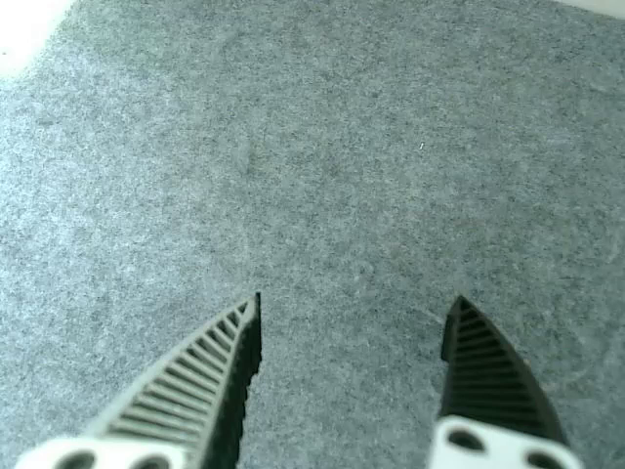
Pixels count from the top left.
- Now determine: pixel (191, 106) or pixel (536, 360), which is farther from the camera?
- pixel (191, 106)
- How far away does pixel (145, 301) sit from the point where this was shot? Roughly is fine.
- approximately 24 cm
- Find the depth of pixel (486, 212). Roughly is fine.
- approximately 24 cm
